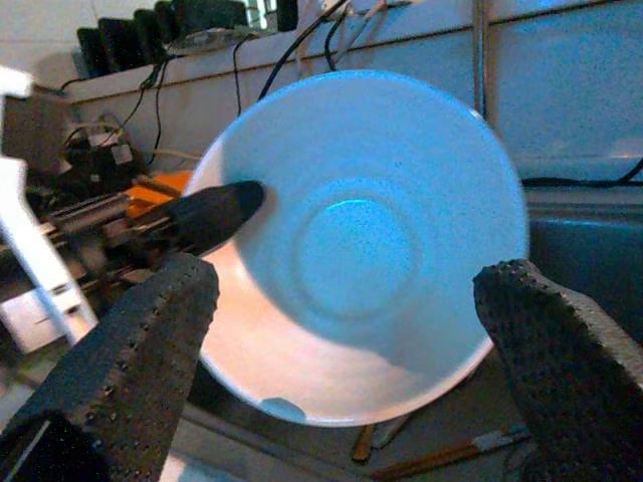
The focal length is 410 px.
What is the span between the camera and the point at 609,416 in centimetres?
6.2

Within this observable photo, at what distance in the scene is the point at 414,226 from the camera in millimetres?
224

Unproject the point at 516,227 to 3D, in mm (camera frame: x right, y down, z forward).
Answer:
(87, -4, 175)

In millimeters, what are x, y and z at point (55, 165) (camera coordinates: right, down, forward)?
(-109, -29, 168)

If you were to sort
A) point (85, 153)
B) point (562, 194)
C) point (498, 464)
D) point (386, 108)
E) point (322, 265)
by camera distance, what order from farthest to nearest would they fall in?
point (85, 153)
point (562, 194)
point (498, 464)
point (322, 265)
point (386, 108)

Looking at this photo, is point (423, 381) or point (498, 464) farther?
point (498, 464)

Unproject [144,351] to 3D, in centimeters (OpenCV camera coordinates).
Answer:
(-2.8, 1.9, 6.6)

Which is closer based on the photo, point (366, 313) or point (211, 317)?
point (211, 317)

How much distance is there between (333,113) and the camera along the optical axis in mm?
217

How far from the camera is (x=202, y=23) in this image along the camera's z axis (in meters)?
0.72

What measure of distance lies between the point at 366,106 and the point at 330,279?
0.329ft

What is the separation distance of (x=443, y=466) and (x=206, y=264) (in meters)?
0.38

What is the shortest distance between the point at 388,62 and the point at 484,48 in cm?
12.0

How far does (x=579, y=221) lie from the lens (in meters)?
0.40

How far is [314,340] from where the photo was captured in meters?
0.23

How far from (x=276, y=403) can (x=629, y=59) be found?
46.4 cm

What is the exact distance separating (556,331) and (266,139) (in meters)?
0.19

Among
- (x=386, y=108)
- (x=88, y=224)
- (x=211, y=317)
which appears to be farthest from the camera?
(x=386, y=108)

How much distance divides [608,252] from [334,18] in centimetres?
41.9

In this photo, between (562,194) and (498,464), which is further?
(562,194)

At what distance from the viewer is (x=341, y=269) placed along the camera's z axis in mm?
241

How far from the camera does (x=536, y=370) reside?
0.259 feet

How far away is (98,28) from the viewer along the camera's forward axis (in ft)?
2.72
